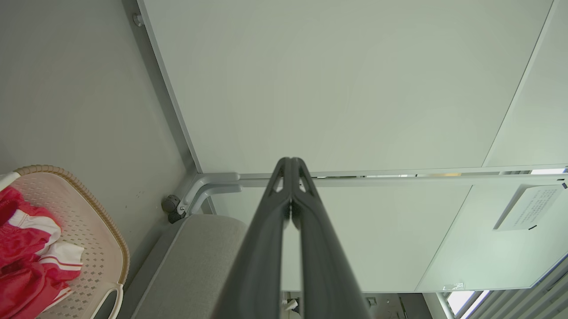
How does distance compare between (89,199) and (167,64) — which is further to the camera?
(167,64)

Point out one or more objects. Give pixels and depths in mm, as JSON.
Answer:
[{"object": "wall panels", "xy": [333, 88], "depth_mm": 693}]

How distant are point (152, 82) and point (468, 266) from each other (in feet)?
5.97

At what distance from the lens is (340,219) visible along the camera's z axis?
3.385ft

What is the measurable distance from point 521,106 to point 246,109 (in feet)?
2.99

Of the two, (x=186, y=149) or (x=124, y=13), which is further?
(x=186, y=149)

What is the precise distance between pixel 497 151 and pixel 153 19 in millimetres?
1241

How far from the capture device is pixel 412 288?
131.8 centimetres

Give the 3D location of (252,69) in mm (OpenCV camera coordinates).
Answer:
(-99, -259, 674)

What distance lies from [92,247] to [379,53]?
0.84 m

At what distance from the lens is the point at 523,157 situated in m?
0.79

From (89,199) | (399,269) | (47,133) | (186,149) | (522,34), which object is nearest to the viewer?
(89,199)

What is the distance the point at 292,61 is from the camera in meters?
0.66

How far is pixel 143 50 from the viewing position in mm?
690

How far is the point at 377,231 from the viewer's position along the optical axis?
1.06 metres

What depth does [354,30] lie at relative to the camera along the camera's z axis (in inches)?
23.46

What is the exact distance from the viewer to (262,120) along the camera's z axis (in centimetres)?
77.1

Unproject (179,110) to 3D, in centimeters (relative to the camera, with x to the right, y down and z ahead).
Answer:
(-37.1, -14.9, 77.0)
